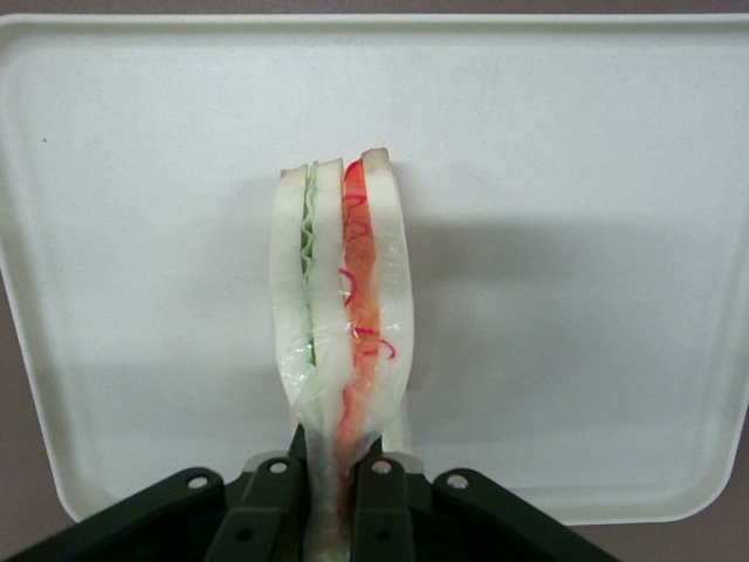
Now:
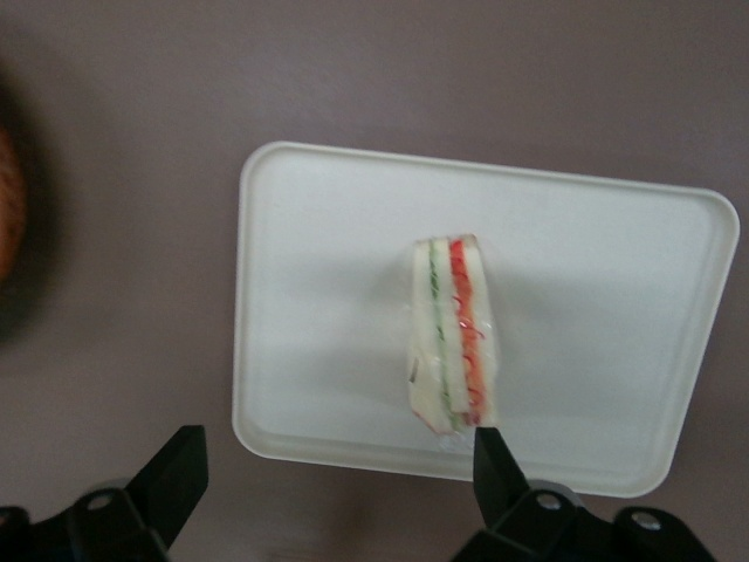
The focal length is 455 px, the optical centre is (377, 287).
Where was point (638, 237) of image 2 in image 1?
[656, 118]
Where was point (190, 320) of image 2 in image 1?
out of view
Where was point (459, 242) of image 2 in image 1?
[358, 166]
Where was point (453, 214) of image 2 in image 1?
[344, 117]
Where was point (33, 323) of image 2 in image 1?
out of view
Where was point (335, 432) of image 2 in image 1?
hidden
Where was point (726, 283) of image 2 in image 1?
out of view
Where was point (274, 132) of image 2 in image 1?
out of view
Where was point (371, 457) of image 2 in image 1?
hidden
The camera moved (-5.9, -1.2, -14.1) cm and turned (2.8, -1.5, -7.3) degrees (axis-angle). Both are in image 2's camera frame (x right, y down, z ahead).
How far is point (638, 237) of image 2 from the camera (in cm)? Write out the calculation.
Same point in image 1: (656, 118)
Lens distortion: small
Without the rotation = (656, 118) rotated by (-2.8, 1.5, 7.3) degrees = (686, 178)
Shift in y = 178 − 237 = -59 px
Pixels from centre = 178 − 287 = -109 px
Depth = (focal length × move down − pixels from centre × move ahead) ÷ shift = (455 × (-1.2) − (-109) × (-14.1)) ÷ (-59) = (-546 − 1536.9) ÷ (-59) = -2082.9 ÷ (-59) = 35.3 cm
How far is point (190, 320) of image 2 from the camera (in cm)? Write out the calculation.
Same point in image 1: out of view, so can't triangulate
Depth by eye ≈ 38.1 cm
